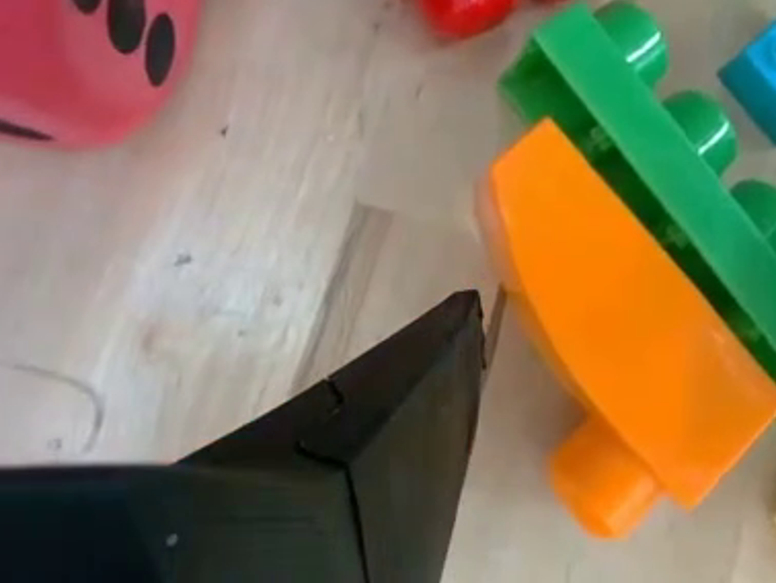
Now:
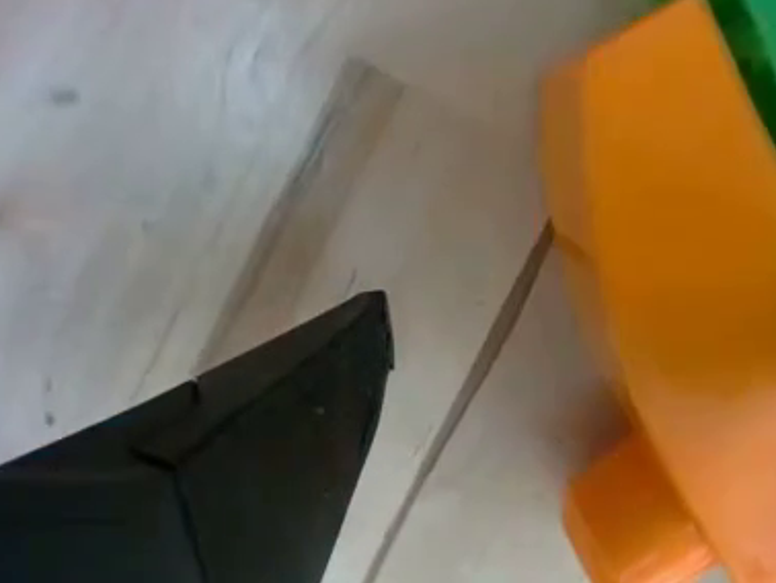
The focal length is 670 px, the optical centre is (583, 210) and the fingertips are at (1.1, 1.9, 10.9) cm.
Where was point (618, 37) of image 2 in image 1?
[508, 153]
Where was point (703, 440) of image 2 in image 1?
[630, 399]
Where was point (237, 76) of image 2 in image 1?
[287, 229]
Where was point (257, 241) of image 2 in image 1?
[311, 332]
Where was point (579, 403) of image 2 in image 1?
[553, 413]
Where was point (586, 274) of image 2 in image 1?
[528, 311]
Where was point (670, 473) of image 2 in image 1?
[617, 430]
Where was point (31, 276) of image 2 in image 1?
[171, 377]
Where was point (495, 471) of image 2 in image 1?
[504, 470]
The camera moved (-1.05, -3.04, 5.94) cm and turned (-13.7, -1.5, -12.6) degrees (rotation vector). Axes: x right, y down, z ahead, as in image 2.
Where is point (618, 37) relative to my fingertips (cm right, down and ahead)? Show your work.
Same point in image 1: (508, 153)
Lens distortion: small
With the camera's turn undone = (508, 153) rotated by (13.7, 1.5, 12.6) degrees = (555, -28)
Shift in y = -28 − 37 = -65 px
Pixels from centre = -28 − 210 = -238 px
Depth = (focal length × move down − pixels from centre × move ahead) ÷ shift = (670 × (-3.04) − (-238) × 5.94) ÷ (-65) = (-2036.8 − (-1413.72)) ÷ (-65) = -623.08 ÷ (-65) = 9.6 cm
Right of the camera = (x − centre x) × depth ÷ focal length = (618 − 583) × 9.6 ÷ 670 = 0.5 cm
Down from the camera = (y − centre y) × depth ÷ focal length = (37 − 210) × 9.6 ÷ 670 = -2.5 cm
From the fingertips = (right, down, depth) − fingertips = (0.5, -2.5, 9.6) − (1.1, 1.9, 10.9) = (-0.6, -4.4, -1.3) cm
Between the fingers? no
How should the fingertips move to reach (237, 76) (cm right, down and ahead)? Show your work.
Same point in image 1: (287, 229)
Lens distortion: small
With the camera's turn undone = (287, 229) rotated by (13.7, 1.5, 12.6) degrees = (319, 3)
Shift in x = 319 − 237 = 82 px
Pixels from centre = 319 − 583 = -264 px
Depth = (focal length × move right − pixels from centre × move ahead) ÷ shift = (670 × (-1.05) − (-264) × 5.94) ÷ 82 = (-703.5 − (-1568.16)) ÷ 82 = 864.66 ÷ 82 = 10.5 cm
Right of the camera = (x − centre x) × depth ÷ focal length = (237 − 583) × 10.5 ÷ 670 = -5.4 cm
Down from the camera = (y − centre y) × depth ÷ focal length = (76 − 210) × 10.5 ÷ 670 = -2.1 cm
From the fingertips = (right, down, depth) − fingertips = (-5.4, -2.1, 10.5) − (1.1, 1.9, 10.9) = (-6.5, -4.0, -0.4) cm
Between the fingers? no
